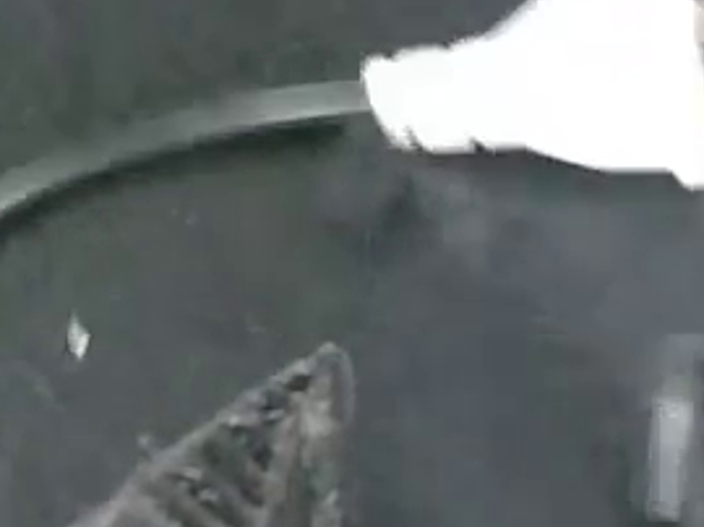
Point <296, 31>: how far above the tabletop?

About 0 millimetres

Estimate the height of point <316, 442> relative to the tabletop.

About 34 millimetres

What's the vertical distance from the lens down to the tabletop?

About 146 millimetres

